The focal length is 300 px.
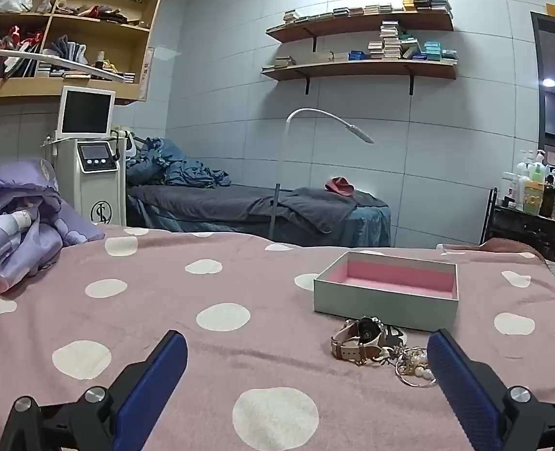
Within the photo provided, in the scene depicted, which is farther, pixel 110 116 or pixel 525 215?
pixel 110 116

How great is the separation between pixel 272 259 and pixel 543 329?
509 mm

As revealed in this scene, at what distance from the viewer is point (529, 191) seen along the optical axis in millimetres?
786

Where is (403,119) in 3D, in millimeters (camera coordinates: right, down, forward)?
(688, -604, 1482)

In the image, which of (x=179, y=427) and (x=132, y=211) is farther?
(x=132, y=211)

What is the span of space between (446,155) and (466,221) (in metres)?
0.367

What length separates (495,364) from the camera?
0.236 m

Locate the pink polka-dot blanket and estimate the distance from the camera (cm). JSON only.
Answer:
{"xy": [208, 416], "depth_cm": 19.8}

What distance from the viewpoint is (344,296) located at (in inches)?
15.14

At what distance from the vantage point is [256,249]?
0.666m

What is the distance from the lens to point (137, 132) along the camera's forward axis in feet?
8.579

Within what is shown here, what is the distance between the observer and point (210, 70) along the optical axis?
93.95 inches

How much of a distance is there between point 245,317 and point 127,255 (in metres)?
0.327

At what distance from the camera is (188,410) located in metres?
0.202

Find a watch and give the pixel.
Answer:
(362,336)

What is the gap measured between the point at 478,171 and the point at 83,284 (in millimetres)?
1647

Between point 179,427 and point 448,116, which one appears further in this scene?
point 448,116

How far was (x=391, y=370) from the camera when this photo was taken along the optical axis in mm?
266

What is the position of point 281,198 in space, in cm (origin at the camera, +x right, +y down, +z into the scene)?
(1.6, -10.9, 119.6)
